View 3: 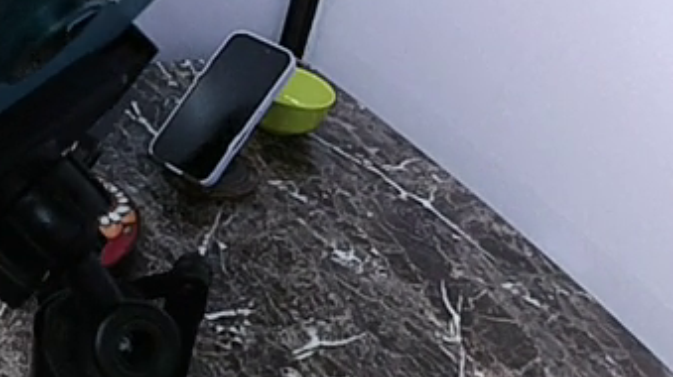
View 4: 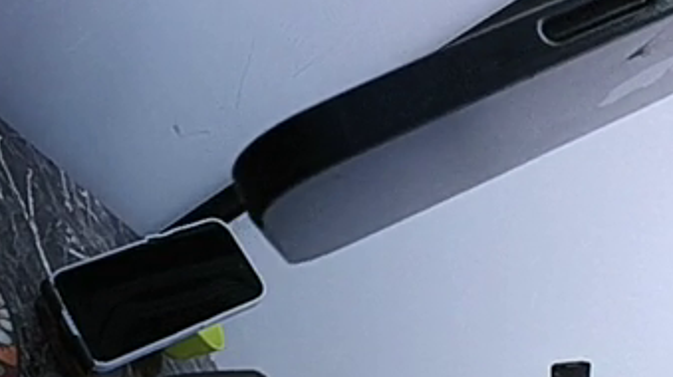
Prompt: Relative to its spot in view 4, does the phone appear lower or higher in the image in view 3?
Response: Higher

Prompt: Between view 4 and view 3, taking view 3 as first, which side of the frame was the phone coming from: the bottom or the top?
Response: The top

